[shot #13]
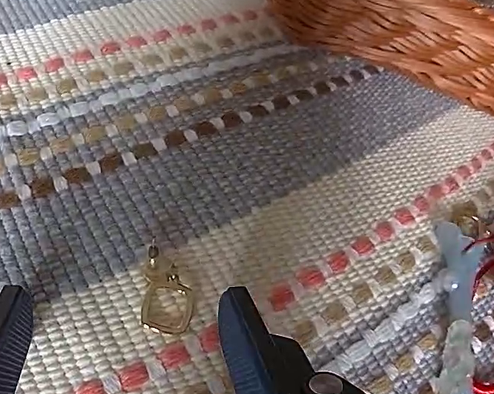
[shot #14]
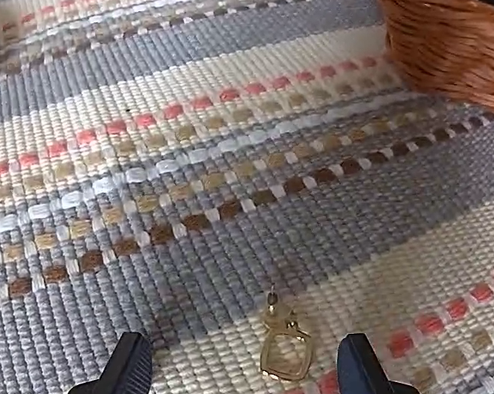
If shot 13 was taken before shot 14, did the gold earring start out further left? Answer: yes
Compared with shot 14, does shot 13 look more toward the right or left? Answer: right
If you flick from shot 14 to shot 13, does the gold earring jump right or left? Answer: left
